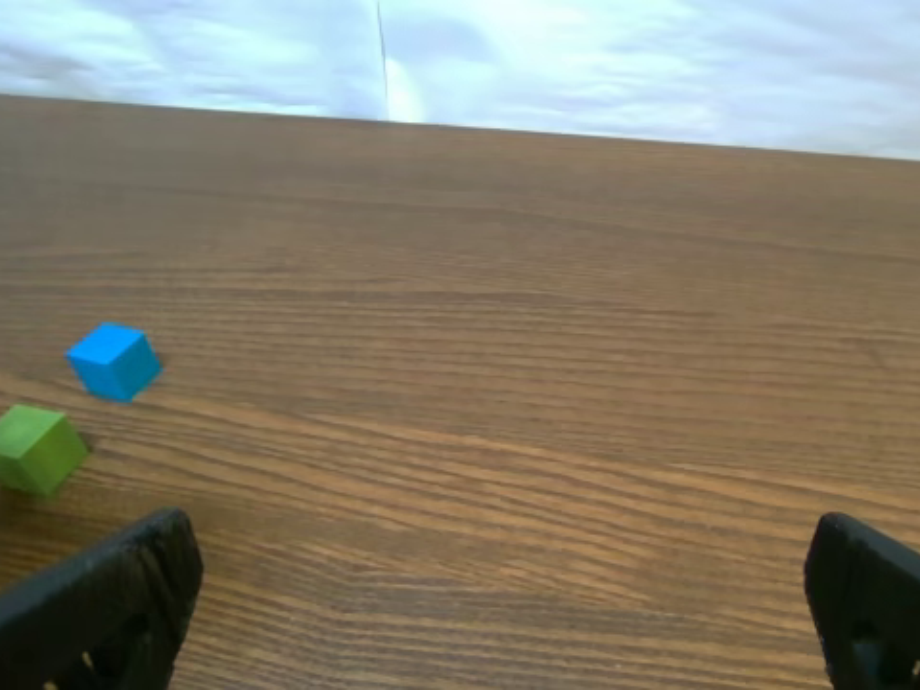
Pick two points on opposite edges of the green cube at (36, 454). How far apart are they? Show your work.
True size ~ 3.7 cm
Endpoints: (1, 415), (60, 481)
Size in pixels = sqrt((60 - 1)**2 + (481 - 415)**2) = 89 px
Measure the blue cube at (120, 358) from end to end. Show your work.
True size ~ 3.8 cm
Endpoints: (85, 387), (145, 339)
Size in pixels = sqrt((145 - 85)**2 + (387 - 339)**2) = 77 px
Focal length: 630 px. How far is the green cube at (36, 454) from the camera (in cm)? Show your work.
Distance = focal length * true size / size in pixels = 630 * 3.7 / 89 = 26.2 cm
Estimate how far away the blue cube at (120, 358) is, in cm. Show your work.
Distance = focal length * true size / size in pixels = 630 * 3.8 / 77 = 31.1 cm
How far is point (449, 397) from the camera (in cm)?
31.9
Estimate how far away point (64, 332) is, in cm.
35.9
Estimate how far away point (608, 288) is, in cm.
39.1
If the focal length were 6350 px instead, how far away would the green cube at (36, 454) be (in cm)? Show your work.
Distance = focal length * true size / size in pixels = 6350 * 3.7 / 89 = 264.0 cm
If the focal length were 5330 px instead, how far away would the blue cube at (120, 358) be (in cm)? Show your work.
Distance = focal length * true size / size in pixels = 5330 * 3.8 / 77 = 263.0 cm
